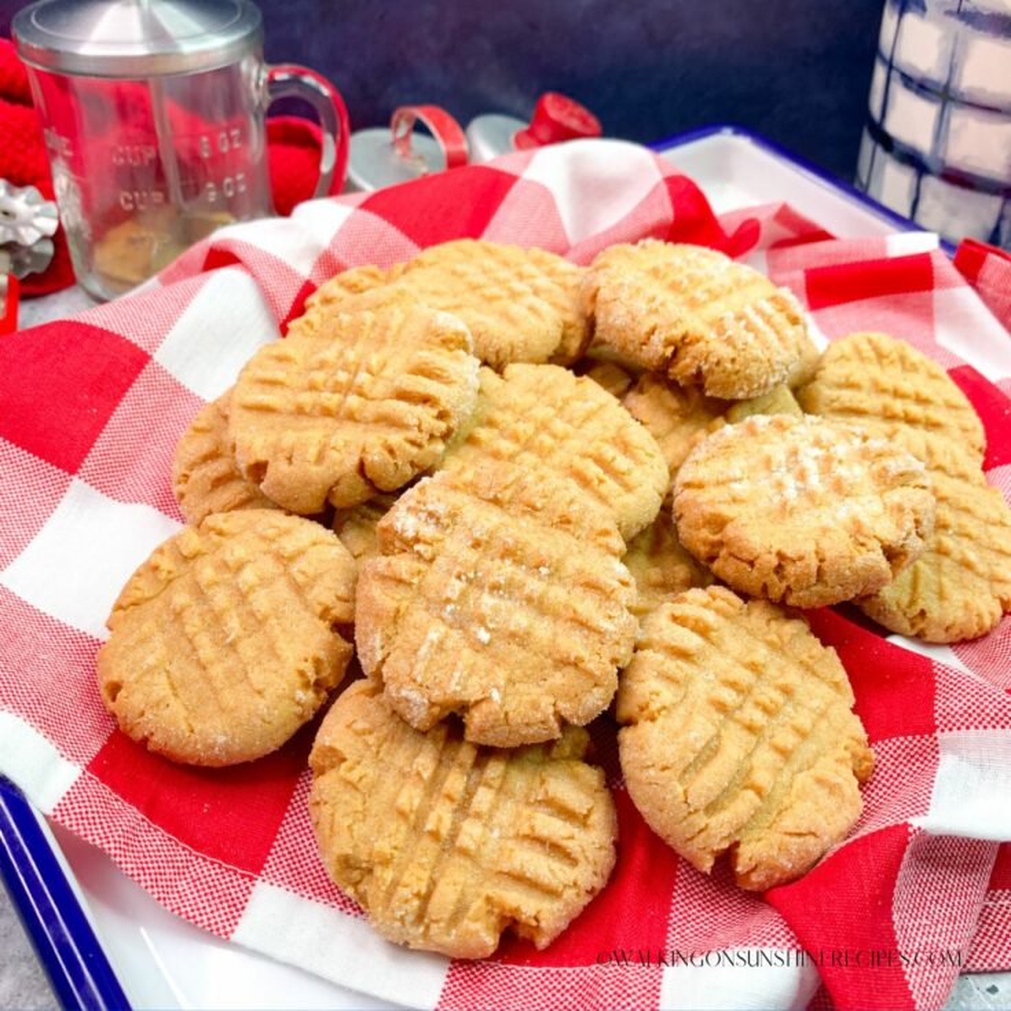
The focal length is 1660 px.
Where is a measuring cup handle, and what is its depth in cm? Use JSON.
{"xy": [326, 113], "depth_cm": 52.3}
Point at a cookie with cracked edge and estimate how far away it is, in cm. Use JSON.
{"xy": [455, 830], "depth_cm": 36.0}
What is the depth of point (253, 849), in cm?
36.9
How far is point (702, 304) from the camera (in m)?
0.420
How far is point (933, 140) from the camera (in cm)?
52.7
